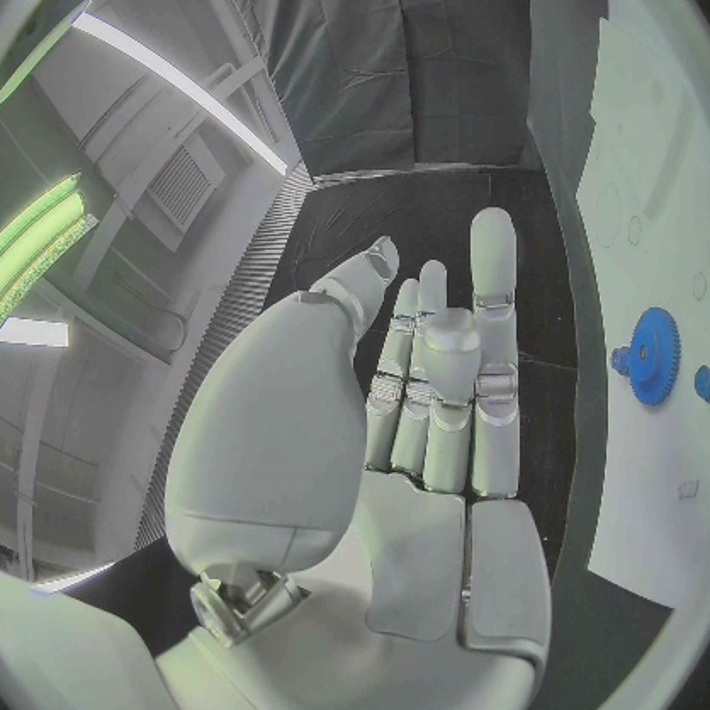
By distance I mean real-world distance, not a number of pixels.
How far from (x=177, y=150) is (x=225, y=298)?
0.949m

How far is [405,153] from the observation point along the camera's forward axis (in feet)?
3.317

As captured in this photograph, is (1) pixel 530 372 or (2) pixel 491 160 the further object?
(2) pixel 491 160

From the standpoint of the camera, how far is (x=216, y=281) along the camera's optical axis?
145.2 centimetres

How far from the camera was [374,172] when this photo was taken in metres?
1.215

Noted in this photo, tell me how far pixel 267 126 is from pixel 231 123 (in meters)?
0.851

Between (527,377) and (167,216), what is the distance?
2.081 metres

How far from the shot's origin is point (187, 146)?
1088 mm

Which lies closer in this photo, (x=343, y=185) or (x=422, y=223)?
(x=422, y=223)

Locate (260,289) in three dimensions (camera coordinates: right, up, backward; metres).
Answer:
(-0.559, 0.308, -1.262)

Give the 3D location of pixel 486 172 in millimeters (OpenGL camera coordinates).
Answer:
(716, 766, -956)

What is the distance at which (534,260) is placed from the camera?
0.775m

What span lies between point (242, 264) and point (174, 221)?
55.6cm

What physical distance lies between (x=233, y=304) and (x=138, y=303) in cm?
67.7

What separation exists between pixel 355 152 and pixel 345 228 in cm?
35.7

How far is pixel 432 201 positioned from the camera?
101.3 centimetres

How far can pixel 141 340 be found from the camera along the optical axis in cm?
108.3

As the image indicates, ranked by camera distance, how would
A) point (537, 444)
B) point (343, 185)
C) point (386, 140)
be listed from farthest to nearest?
point (343, 185), point (386, 140), point (537, 444)

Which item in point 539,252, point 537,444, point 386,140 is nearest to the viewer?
point 537,444

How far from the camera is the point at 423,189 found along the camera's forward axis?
1.053m

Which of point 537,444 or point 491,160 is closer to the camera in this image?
point 537,444

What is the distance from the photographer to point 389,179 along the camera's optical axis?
1161 millimetres

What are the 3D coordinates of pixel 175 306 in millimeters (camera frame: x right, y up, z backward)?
(-1220, 248, -1255)
